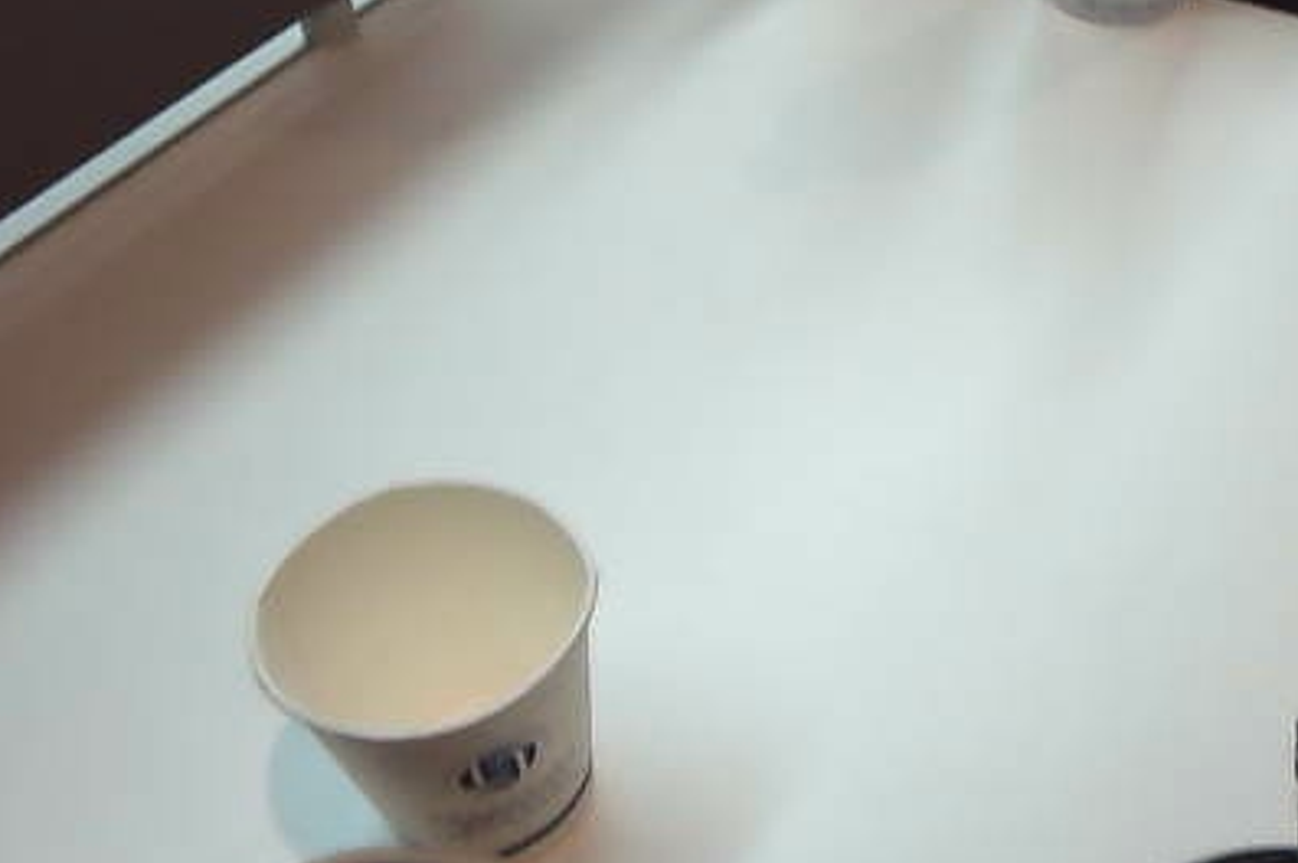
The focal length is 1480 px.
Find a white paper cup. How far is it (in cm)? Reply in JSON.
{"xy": [426, 626], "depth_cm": 34.4}
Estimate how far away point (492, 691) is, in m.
0.335
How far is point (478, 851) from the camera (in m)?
0.363
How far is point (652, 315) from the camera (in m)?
0.519
